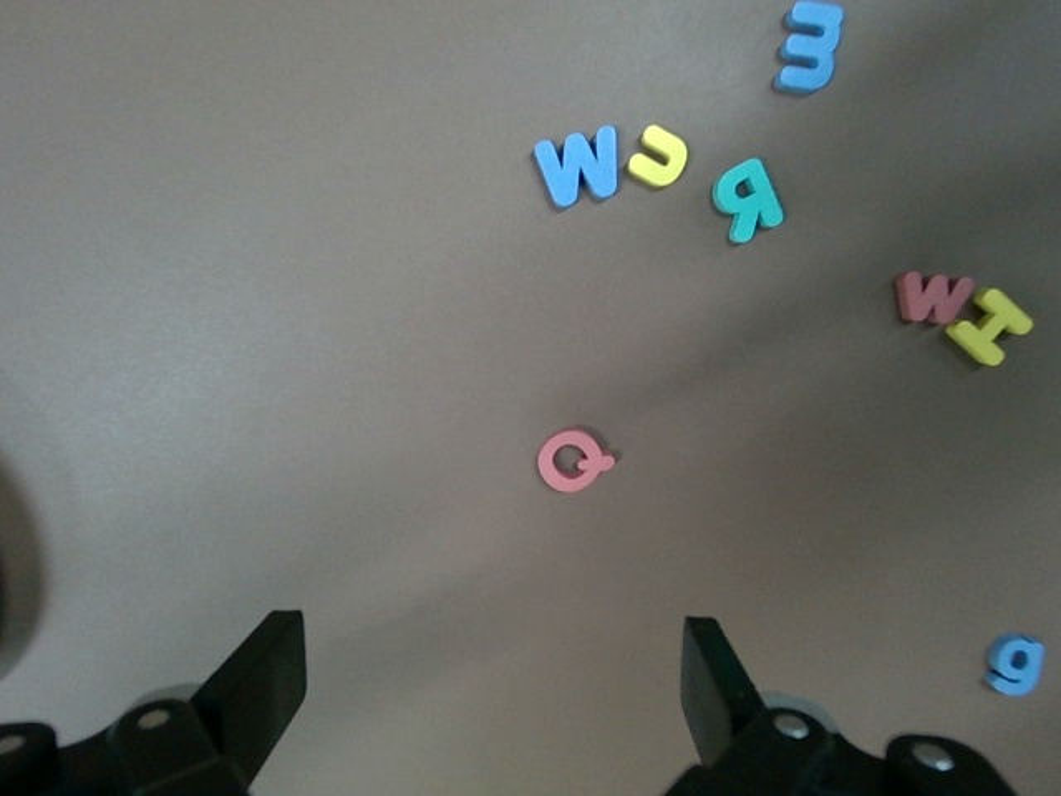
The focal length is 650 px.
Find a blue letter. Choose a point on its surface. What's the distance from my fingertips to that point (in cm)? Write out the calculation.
Where the fingertips would meet: pixel (495, 648), depth ~ 16.4 cm
Blue letter: pixel (561, 166), depth ~ 30.4 cm
Ahead = object depth - fingertip depth = 30.4 - 16.4 = 14.0 cm
Right of the fingertips ~ 2.2 cm
Down from the fingertips ~ -17.5 cm
Distance = sqrt(ahead**2 + right**2 + down**2) = sqrt(14.0**2 + 2.2**2 + (-17.5)**2) = 22.5 cm
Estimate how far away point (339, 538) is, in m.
0.343
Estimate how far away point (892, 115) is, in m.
0.310
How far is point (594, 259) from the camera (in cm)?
31.9
